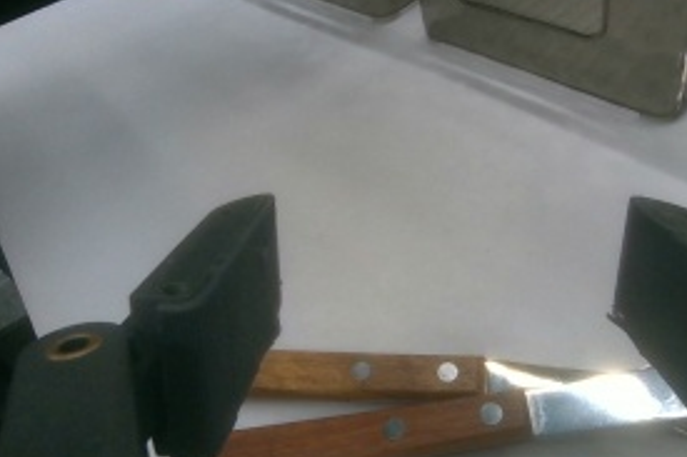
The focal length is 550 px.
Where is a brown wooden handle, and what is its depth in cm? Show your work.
Position in the image: (345, 375)
Endpoints: (369, 397), (370, 354)
Apparent size = sqrt((370 - 369)^2 + (397 - 354)^2) = 43 px
True size: about 1.2 cm
Depth = focal length * true size / apparent size = 550 * 1.2 / 43 = 15.3 cm
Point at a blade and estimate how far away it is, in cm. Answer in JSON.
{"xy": [615, 398], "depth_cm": 14.3}
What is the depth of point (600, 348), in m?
0.169
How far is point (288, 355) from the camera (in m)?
0.173
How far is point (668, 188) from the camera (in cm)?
20.7
